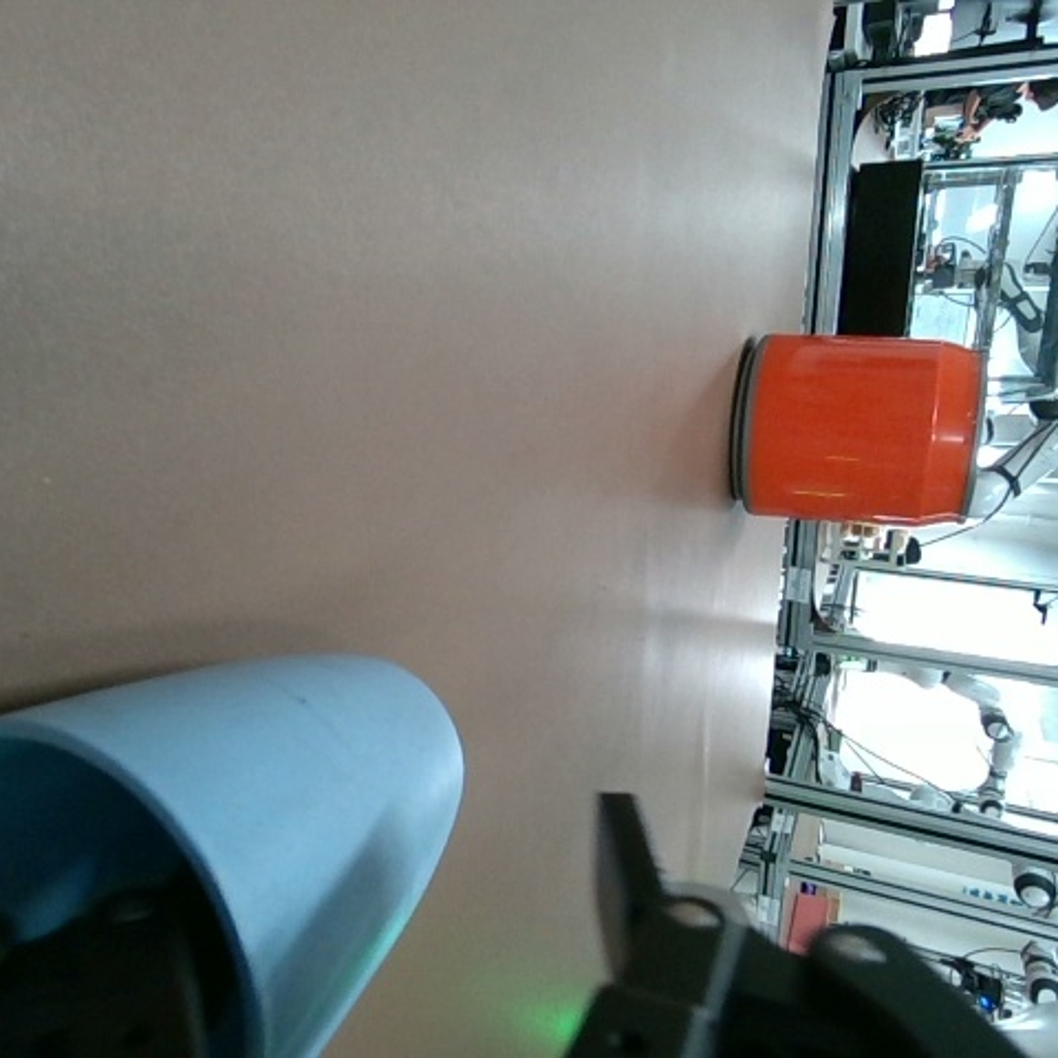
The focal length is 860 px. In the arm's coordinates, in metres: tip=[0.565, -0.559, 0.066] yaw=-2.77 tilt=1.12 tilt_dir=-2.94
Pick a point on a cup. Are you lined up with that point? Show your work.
Cup: pixel (221, 794)
Where the gripper would land if lowered straight down: (411, 854)
Error right in the image ≈ -0.042 m
Error up in the image ≈ 0.035 m
Image right, in the arm's axes = (cos(yaw), sin(yaw)) = (cos(-2.77), sin(-2.77)) = (-0.932, -0.363)
Image up, in the arm's axes = (-sin(yaw), cos(yaw)) = (0.363, -0.932)
Move = error right × image right + error up × image up = -0.042 × (-0.932, -0.363) + 0.035 × (0.363, -0.932) = (0.052, -0.017) m
Target = tip + move = (0.565, -0.559) + (0.052, -0.017) = (0.617, -0.576) m
Length of the move = √(0.052² + (-0.017)²) = 0.055 m
Lined up (within 0.02 m)? 0.055 ≥ 0.02, so no
